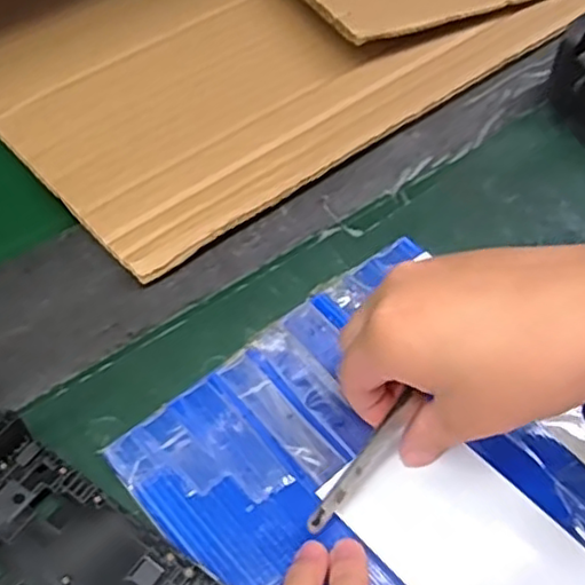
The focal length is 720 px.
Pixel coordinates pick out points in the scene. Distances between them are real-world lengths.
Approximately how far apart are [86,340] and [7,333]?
37mm

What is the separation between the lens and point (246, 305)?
0.354 meters

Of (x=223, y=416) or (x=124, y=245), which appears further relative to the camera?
(x=124, y=245)

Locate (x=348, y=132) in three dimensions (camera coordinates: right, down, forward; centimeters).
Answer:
(3.0, -8.6, 41.5)

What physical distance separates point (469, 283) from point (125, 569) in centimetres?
16.5

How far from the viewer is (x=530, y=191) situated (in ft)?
1.373

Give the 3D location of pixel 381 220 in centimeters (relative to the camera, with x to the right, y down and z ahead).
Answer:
(4.6, -3.6, 39.2)

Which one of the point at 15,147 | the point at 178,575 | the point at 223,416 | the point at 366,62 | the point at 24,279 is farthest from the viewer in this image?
the point at 366,62

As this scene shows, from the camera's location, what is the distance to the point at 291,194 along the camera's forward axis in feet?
1.267

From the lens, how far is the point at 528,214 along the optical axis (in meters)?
0.404

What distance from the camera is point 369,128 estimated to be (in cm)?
41.7

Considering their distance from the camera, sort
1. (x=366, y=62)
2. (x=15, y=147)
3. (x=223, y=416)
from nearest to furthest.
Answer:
(x=223, y=416), (x=15, y=147), (x=366, y=62)

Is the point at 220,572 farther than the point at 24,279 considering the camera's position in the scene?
No

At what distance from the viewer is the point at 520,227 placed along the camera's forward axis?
1.296 feet

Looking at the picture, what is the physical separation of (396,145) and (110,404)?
21.8cm

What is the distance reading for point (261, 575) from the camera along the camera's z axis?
0.888ft

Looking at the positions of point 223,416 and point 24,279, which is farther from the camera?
point 24,279

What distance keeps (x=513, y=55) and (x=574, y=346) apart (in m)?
0.291

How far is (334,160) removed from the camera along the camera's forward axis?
402mm

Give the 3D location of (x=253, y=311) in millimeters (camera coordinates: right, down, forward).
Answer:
(-19, 10, 351)

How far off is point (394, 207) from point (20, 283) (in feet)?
0.646

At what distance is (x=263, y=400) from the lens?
316 mm

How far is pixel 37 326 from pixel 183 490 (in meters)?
0.109
